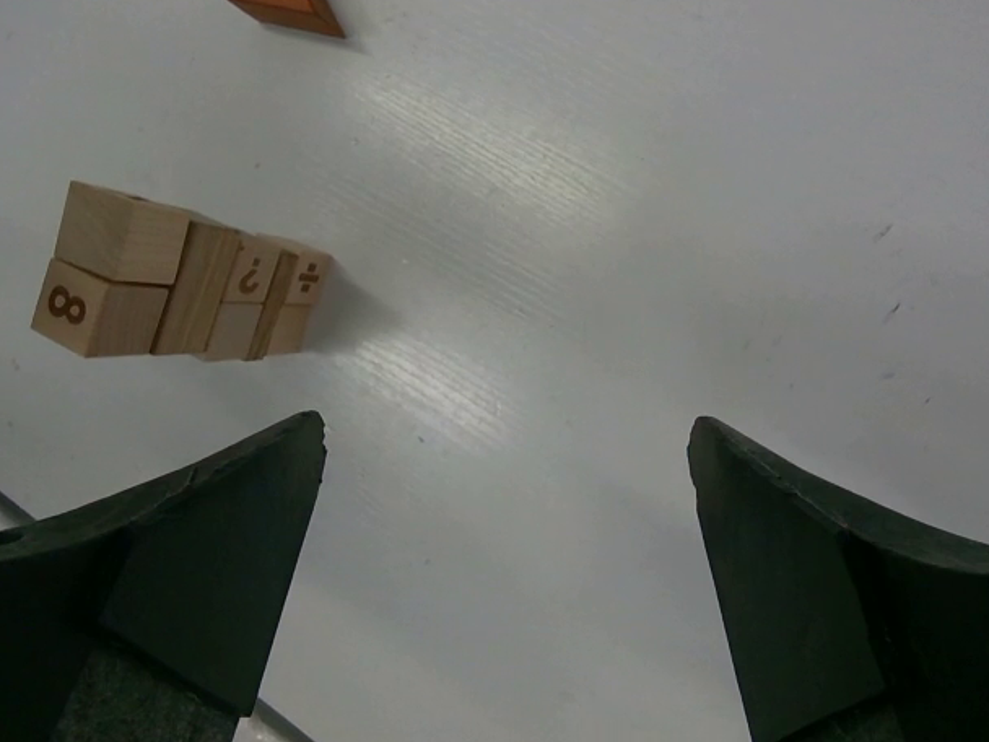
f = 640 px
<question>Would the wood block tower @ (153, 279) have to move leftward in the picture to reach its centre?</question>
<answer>No</answer>
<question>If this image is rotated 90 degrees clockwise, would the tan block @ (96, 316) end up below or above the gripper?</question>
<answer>Above</answer>
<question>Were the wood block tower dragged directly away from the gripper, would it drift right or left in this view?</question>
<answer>Left</answer>
